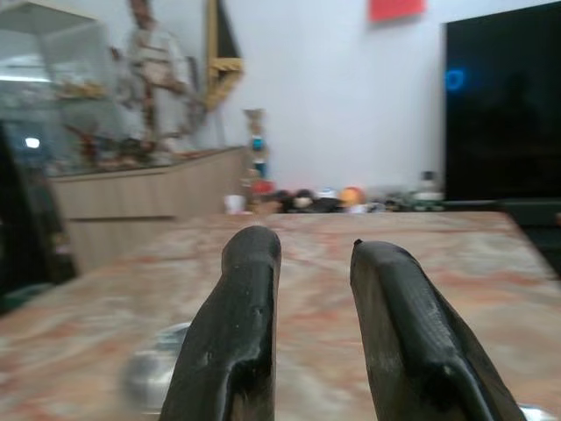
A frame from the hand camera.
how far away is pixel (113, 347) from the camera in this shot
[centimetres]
I'd estimate 50.2 centimetres.

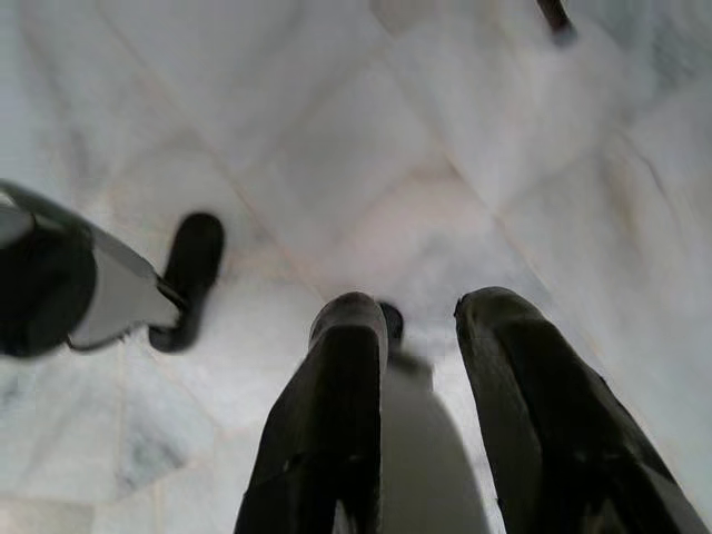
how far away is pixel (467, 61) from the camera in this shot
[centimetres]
I'd estimate 60.4 centimetres.

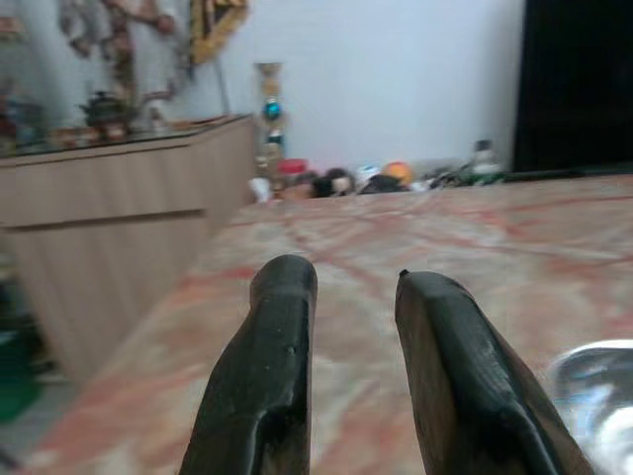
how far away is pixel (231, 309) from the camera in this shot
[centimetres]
I'd estimate 51.7 centimetres.

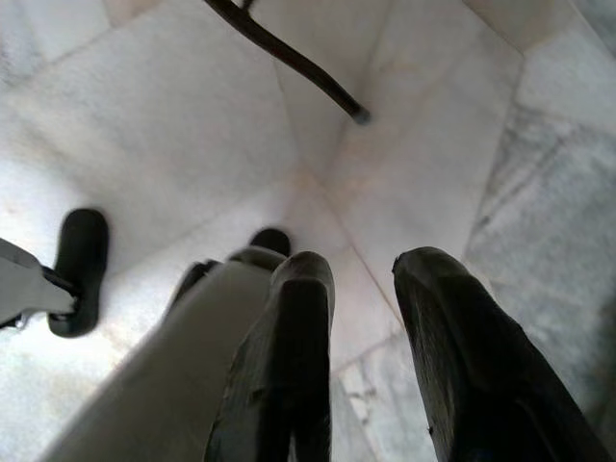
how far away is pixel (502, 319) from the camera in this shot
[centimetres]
I'd estimate 6.7 centimetres.

